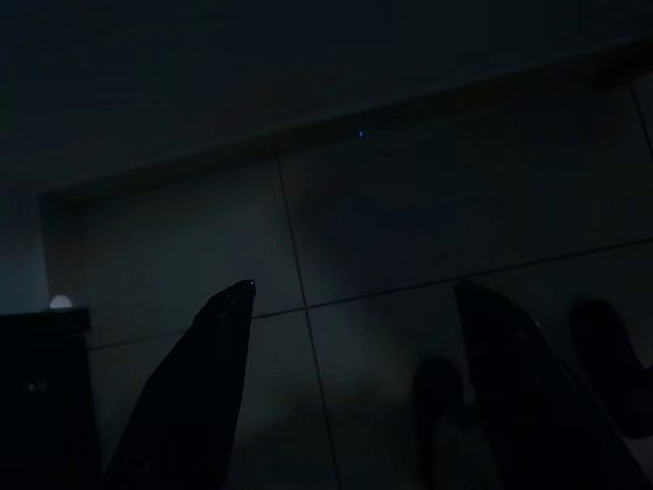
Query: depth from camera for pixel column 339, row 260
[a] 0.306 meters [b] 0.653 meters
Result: b
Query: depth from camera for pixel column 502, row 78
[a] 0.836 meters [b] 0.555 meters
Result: b
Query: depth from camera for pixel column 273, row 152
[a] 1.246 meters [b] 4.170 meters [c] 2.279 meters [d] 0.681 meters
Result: d
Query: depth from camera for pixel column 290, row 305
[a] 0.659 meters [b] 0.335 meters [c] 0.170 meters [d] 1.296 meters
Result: a
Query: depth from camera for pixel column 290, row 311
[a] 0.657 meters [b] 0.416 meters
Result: a
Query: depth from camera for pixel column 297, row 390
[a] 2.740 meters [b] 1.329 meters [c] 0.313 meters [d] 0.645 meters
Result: d
